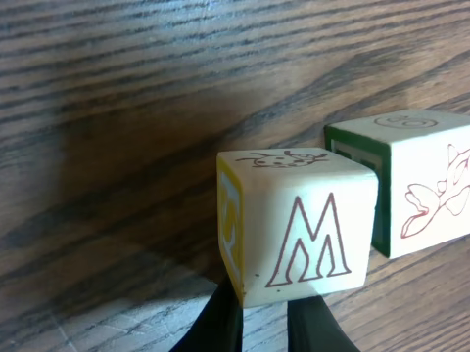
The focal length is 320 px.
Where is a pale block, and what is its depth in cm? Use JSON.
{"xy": [298, 196], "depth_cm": 6.4}
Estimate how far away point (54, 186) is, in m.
0.077
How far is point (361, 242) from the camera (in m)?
0.071
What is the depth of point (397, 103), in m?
0.100
